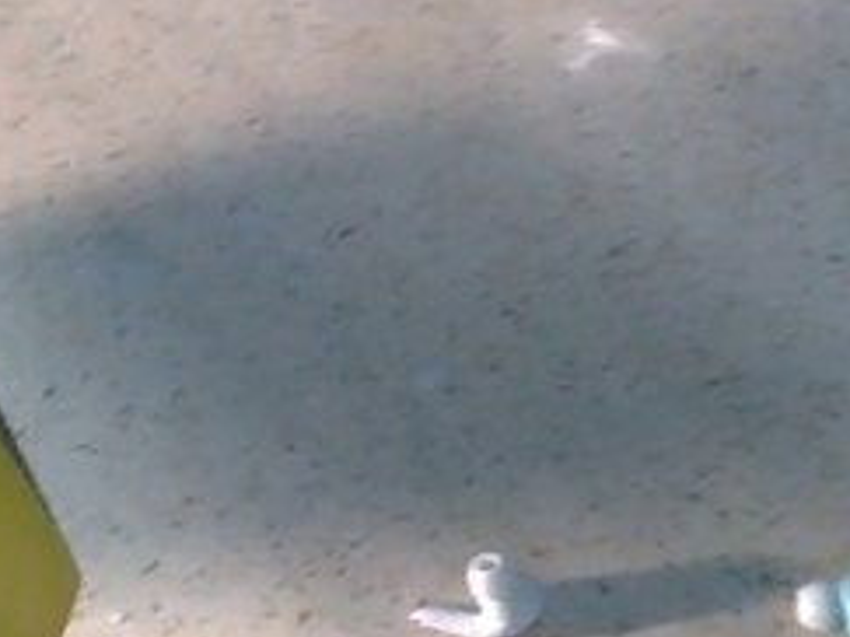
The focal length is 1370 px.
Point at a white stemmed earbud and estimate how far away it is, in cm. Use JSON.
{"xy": [508, 596], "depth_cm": 33.9}
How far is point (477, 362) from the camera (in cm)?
40.0
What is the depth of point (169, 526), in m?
0.386
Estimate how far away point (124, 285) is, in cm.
44.2
